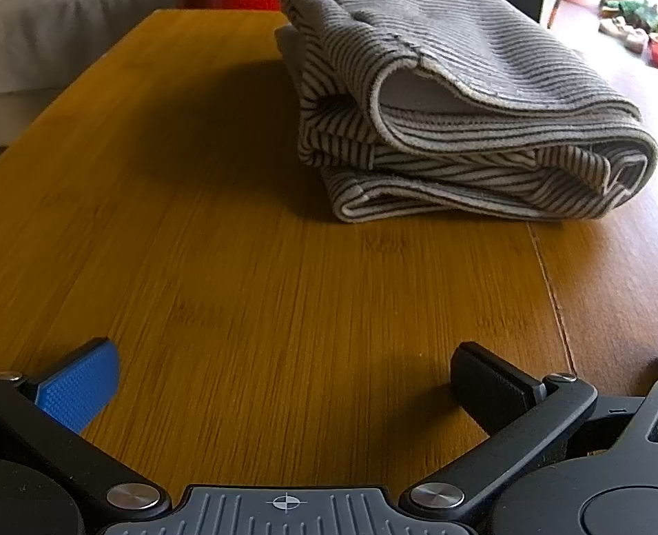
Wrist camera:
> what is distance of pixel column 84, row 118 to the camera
Roughly 264 mm from the viewpoint.
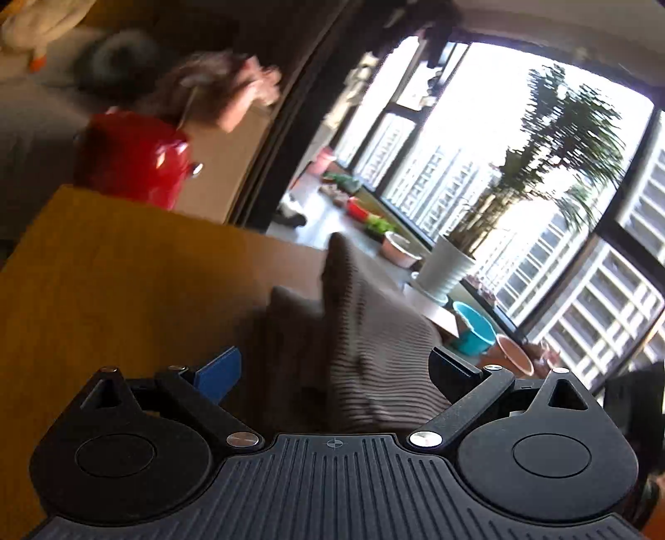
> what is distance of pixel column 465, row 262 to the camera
Roughly 1818 mm from the viewpoint.
